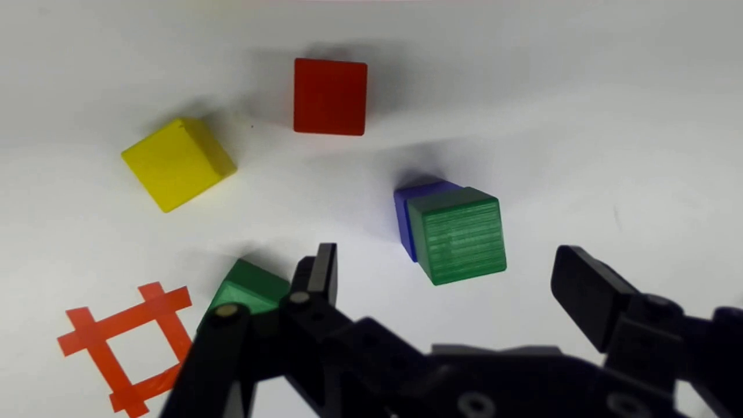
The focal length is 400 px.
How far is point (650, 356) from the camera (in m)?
0.085
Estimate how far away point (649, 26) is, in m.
0.337
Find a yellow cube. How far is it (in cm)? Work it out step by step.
Pixel: (179, 161)
Opposite edges: (159, 131), (198, 194)
Size in the image = √((198 − 159)² + (194 − 131)²) = 74 px
Actual size ≈ 4.9 cm
Depth = focal length × actual size / size in the image = 400 × 4.9 / 74 = 26.5 cm
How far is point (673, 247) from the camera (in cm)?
38.0
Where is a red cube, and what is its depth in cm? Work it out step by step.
Pixel: (328, 80)
Opposite edges: (294, 95), (366, 98)
Size in the image = √((366 − 294)² + (98 − 95)²) = 72 px
Actual size ≈ 4.9 cm
Depth = focal length × actual size / size in the image = 400 × 4.9 / 72 = 27.2 cm
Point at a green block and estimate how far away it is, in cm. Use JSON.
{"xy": [455, 215], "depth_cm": 24.4}
